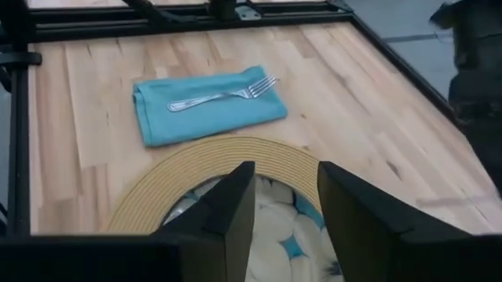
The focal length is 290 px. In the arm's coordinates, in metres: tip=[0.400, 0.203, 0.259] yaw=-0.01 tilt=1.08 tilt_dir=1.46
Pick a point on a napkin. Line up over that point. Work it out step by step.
Napkin: pixel (230, 113)
Spot straight below the gripper: below the picture
Gap right in the picture ≈ -0.011 m
Gap up in the picture ≈ 0.261 m
Picture right, in the arm's axes = (cos(yaw), sin(yaw)) = (cos(-0.01), sin(-0.01)) = (1.000, -0.010)
Picture up, in the arm's axes = (-sin(yaw), cos(yaw)) = (0.010, 1.000)
Move = gap right × picture right + gap up × picture up = -0.011 × (1.000, -0.010) + 0.261 × (0.010, 1.000) = (-0.008, 0.261) m
Goal = tip + move = (0.400, 0.203) + (-0.008, 0.261) = (0.392, 0.464) m
Length of the move = √((-0.008)² + 0.261²) = 0.261 m
Lined up already (within 0.02 m)? 0.261 ≥ 0.02, so no
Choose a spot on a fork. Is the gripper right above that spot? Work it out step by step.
Fork: pixel (250, 93)
Spot straight below the gripper: below the picture
Gap right in the picture ≈ 0.022 m
Gap up in the picture ≈ 0.317 m
Picture right, in the arm's axes = (cos(yaw), sin(yaw)) = (cos(-0.01), sin(-0.01)) = (1.000, -0.010)
Picture up, in the arm's axes = (-sin(yaw), cos(yaw)) = (0.010, 1.000)
Move = gap right × picture right + gap up × picture up = 0.022 × (1.000, -0.010) + 0.317 × (0.010, 1.000) = (0.025, 0.317) m
Goal = tip + move = (0.400, 0.203) + (0.025, 0.317) = (0.425, 0.520) m
Length of the move = √(0.025² + 0.317²) = 0.318 m
Lined up (within 0.02 m)? 0.318 ≥ 0.02, so no
